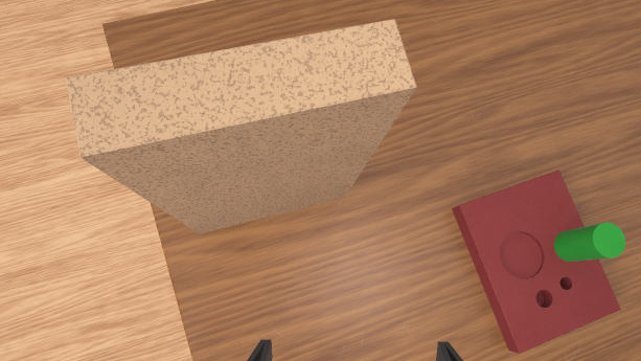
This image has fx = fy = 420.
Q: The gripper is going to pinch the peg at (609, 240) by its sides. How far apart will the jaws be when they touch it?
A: 2.6 cm
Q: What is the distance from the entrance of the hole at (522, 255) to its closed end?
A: 0.3 cm
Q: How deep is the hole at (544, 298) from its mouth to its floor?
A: 1.2 cm
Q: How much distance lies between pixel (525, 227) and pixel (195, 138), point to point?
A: 29.3 cm
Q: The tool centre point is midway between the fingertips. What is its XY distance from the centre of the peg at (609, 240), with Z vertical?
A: 22.3 cm
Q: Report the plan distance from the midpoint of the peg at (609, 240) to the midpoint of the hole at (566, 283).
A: 3.1 cm
